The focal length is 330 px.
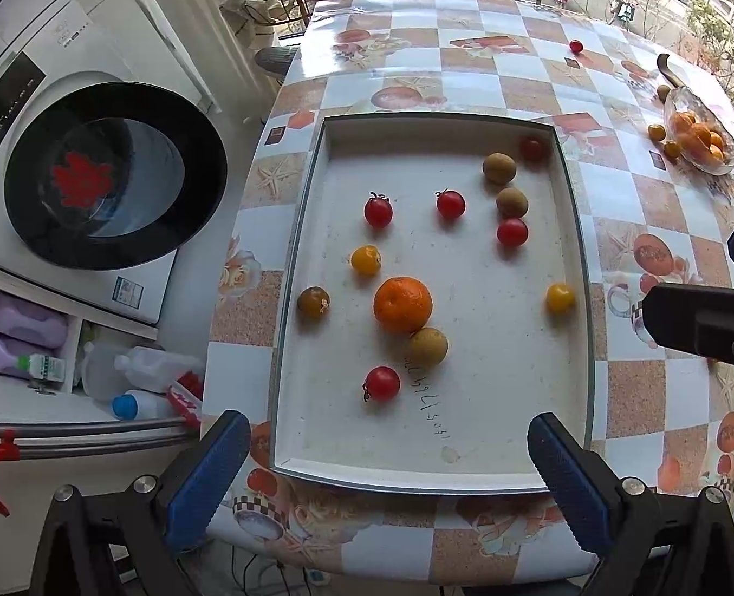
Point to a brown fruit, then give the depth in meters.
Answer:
(427, 347), 0.208 meters

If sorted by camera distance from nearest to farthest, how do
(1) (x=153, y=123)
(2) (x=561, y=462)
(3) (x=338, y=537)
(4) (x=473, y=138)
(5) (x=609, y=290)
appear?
(2) (x=561, y=462)
(3) (x=338, y=537)
(5) (x=609, y=290)
(4) (x=473, y=138)
(1) (x=153, y=123)

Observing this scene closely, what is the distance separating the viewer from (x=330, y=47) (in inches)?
14.31

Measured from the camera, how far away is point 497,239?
0.246 meters

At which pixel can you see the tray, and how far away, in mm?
[493, 413], 210 mm

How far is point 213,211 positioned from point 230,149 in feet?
1.895

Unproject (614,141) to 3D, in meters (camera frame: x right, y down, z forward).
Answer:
(0.262, -0.177, 0.259)

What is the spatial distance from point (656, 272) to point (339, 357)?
0.290 m

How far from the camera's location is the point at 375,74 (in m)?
0.328

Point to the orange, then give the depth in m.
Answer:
(402, 305), 0.210 m

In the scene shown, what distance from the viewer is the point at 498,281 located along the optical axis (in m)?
0.236

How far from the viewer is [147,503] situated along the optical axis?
5.5 cm

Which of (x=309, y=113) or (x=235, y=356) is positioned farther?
(x=309, y=113)

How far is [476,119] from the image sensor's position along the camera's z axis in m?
0.252

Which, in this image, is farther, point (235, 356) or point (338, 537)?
point (235, 356)

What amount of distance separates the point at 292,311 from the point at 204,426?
13.1cm

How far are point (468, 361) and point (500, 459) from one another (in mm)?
75

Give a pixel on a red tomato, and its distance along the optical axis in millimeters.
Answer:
(383, 383), 211 millimeters

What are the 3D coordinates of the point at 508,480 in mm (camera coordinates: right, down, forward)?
(96, 125, 189)

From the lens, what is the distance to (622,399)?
0.196 meters

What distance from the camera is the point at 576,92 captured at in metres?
0.284
